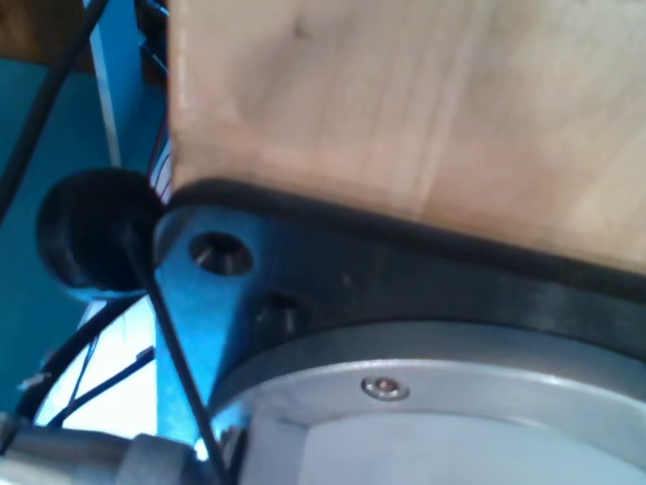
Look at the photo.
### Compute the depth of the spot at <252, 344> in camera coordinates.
16 centimeters or so.

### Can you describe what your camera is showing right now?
A slightly blurry close-up shows a dark plate with holes and a silvery ring-shaped metal part with a screw, beside a pale wooden surface, with black cables and a rounded black object on the left.

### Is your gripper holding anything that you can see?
No held object is visible

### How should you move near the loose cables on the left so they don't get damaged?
Slowly, without snagging or pulling them

